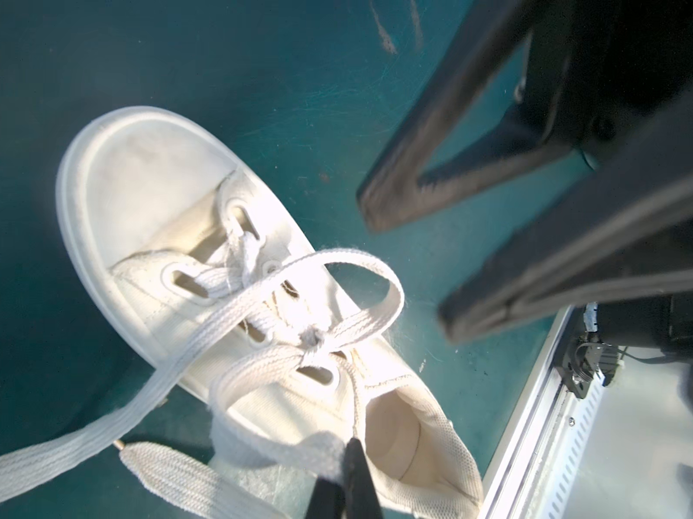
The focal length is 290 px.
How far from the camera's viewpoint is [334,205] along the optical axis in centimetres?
21.5

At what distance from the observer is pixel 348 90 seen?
23.2 centimetres

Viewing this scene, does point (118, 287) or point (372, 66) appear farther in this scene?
point (372, 66)

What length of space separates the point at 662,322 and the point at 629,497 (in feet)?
0.923

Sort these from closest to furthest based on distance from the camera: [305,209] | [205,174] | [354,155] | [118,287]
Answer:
[118,287], [205,174], [305,209], [354,155]

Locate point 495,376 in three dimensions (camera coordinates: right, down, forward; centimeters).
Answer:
(15.1, 11.1, 28.9)

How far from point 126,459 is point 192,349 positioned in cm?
7.8

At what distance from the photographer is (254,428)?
120 mm

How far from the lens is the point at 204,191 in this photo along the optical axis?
133 mm

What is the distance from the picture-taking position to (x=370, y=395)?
0.132 metres

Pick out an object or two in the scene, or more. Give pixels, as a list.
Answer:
- laces (273,287)

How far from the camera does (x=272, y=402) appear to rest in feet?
0.390

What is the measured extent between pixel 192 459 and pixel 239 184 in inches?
5.30

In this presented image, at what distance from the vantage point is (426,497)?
0.138 meters

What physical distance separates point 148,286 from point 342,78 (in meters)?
0.195

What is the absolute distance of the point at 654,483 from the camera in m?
0.454

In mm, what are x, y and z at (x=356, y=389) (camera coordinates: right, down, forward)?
(4, 54, 125)
